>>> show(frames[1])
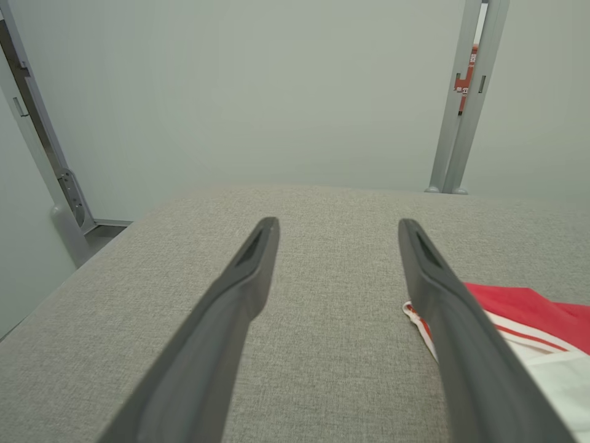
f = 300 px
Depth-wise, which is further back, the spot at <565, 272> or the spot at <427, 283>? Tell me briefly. The more distant is the spot at <565, 272>.
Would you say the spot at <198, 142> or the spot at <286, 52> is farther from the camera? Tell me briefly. The spot at <198, 142> sits farther back.
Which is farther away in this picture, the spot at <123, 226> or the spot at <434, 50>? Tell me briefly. The spot at <123, 226> is deeper.
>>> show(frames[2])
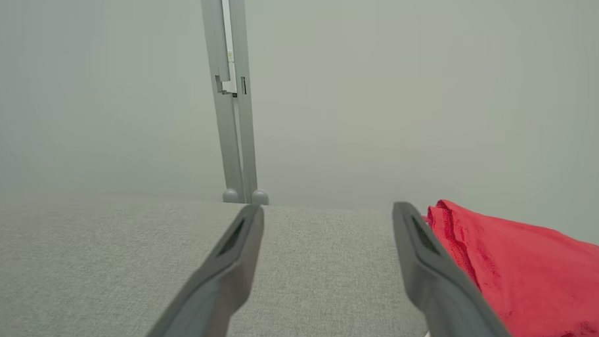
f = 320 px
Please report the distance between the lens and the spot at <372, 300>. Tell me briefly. That's 29 centimeters.
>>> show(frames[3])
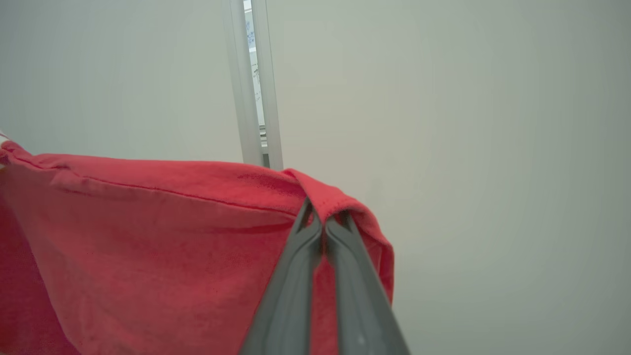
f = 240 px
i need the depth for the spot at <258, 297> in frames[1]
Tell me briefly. Its depth is about 9 centimeters.
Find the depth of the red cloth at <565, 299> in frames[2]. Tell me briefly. It's roughly 21 centimeters from the lens.
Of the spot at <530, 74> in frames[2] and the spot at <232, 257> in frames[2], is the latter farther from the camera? No
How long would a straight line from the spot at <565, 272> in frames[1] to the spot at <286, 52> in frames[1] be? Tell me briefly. I get 61 centimeters.
